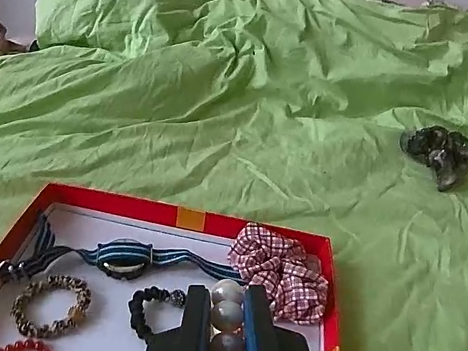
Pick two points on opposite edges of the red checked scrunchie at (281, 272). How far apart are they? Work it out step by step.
Physical size ≈ 9.7 cm
Edges: (245, 226), (322, 319)
Size in the image = √((322 − 245)² + (319 − 226)²) = 121 px
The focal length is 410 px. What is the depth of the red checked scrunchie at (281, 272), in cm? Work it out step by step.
Depth = focal length × physical size / size in the image = 410 × 9.7 / 121 = 32.9 cm
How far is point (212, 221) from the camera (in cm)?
36.2
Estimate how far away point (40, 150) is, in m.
0.444
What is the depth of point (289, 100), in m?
0.571
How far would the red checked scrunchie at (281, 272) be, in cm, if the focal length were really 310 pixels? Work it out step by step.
Depth = focal length × physical size / size in the image = 310 × 9.7 / 121 = 24.9 cm
